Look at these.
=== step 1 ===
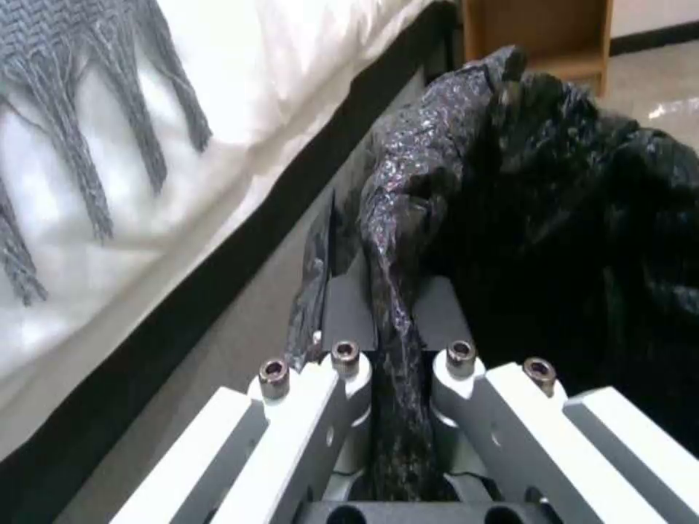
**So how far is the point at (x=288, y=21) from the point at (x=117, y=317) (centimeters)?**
31.7 centimetres.

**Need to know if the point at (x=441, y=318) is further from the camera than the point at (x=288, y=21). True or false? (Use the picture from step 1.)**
False.

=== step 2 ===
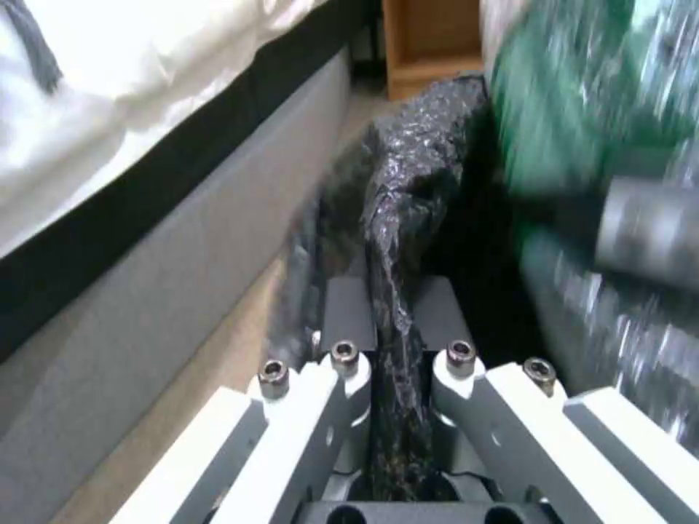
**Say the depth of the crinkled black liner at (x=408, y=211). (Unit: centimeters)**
10.9 centimetres.

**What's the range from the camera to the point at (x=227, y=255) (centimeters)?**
61.2 centimetres.

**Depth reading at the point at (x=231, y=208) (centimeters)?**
60.9 centimetres.

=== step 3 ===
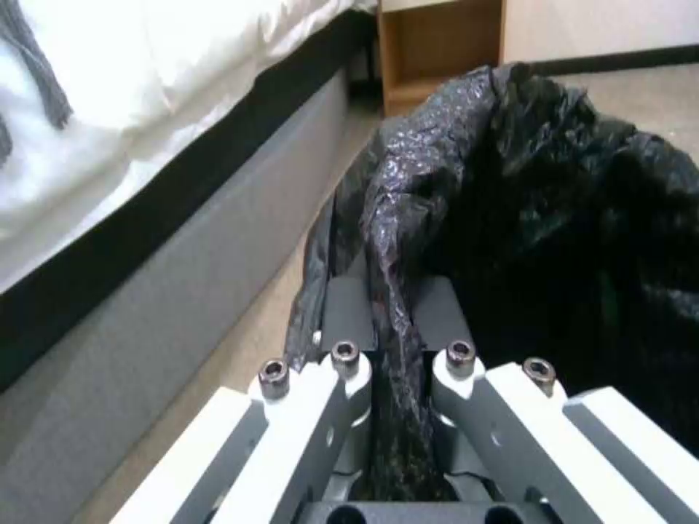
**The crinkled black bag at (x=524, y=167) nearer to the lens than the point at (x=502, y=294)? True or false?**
True.

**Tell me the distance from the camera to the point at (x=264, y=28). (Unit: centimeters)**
61.4 centimetres.

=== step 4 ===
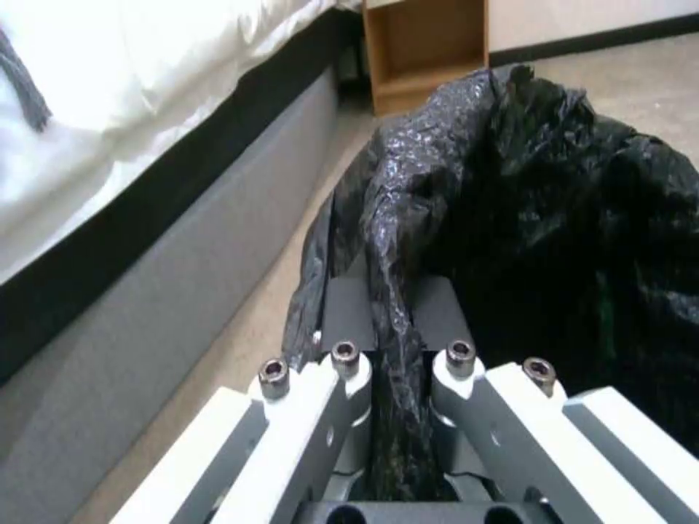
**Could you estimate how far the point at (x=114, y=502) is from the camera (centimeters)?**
46.7 centimetres.

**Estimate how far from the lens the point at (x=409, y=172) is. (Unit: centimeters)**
11.9 centimetres.

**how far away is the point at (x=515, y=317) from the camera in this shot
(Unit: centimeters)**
19.2 centimetres.

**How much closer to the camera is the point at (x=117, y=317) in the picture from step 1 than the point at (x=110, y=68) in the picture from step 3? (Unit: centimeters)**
6.1 centimetres.

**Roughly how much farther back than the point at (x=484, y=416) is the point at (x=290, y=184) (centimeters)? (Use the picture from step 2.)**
68.1 centimetres.

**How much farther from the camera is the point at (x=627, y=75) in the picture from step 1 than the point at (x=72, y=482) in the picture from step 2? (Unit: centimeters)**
67.6 centimetres.

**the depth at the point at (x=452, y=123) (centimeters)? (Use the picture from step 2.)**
12.9 centimetres.

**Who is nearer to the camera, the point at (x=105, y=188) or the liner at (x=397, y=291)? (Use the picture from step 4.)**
The liner at (x=397, y=291).

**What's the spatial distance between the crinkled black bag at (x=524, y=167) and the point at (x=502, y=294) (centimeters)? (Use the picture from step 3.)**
5.2 centimetres.

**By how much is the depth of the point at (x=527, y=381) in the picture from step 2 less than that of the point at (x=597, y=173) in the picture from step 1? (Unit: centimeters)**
8.0 centimetres.

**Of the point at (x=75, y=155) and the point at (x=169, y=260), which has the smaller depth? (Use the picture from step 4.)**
The point at (x=75, y=155).

